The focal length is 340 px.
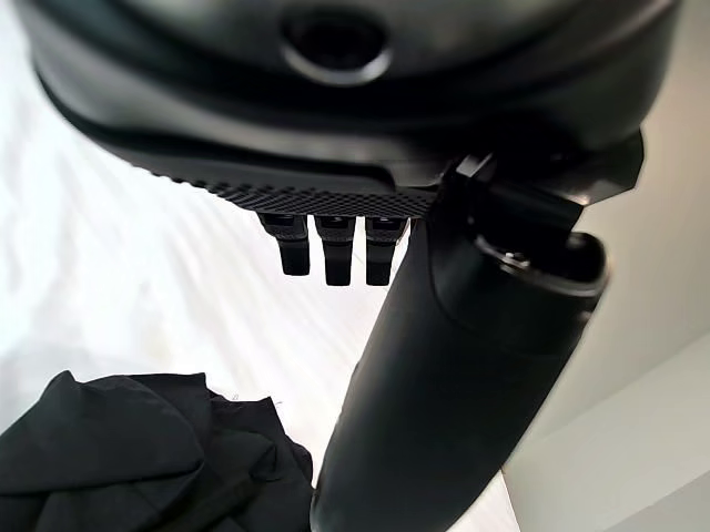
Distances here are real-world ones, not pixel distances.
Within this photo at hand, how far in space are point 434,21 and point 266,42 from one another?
0.021m

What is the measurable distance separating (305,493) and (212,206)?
40.7 cm

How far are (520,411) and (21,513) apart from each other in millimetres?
208

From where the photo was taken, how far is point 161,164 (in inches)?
2.53

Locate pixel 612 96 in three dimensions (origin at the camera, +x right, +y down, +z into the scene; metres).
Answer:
(0.034, -0.025, 0.047)

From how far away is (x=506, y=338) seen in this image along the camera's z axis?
0.060 m

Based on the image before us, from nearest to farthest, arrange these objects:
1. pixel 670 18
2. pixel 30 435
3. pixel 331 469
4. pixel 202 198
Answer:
pixel 670 18 < pixel 331 469 < pixel 30 435 < pixel 202 198

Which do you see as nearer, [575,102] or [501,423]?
[575,102]

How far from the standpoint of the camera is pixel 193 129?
5.6 centimetres

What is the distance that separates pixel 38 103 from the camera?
1.125ft

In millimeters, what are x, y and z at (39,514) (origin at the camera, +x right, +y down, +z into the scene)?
(-145, 103, 142)

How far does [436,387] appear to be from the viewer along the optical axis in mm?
69

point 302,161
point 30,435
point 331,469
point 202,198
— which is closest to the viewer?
point 302,161

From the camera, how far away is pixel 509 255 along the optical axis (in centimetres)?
5.8

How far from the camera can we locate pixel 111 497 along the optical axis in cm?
15.4

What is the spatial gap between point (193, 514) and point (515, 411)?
0.581 ft

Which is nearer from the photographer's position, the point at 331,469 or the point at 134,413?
the point at 331,469

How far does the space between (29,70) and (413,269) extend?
0.548m

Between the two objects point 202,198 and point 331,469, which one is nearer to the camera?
point 331,469

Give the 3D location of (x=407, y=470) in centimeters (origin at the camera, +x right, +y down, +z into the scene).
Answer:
(0.8, 4.4, 7.7)

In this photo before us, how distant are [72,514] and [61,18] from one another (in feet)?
0.637

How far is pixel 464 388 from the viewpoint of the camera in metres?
0.067

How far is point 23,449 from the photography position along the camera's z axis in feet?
0.501
